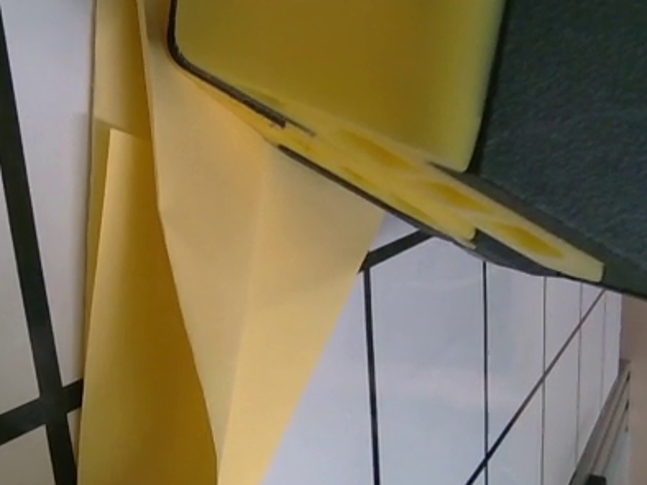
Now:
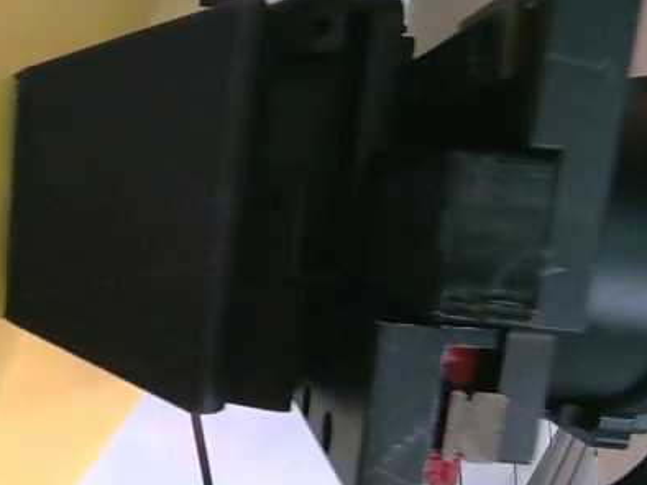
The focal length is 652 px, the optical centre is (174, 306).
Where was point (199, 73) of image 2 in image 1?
out of view
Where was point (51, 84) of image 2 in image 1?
out of view
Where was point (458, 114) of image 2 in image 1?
out of view
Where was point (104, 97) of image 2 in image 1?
out of view
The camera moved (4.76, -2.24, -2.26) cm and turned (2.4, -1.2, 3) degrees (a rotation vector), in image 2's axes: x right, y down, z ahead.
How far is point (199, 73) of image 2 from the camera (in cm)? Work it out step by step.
In image 1: out of view, so can't triangulate
Depth by eye ≈ 8.6 cm
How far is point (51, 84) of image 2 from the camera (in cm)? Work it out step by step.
In image 1: out of view, so can't triangulate
Depth by eye ≈ 9.2 cm
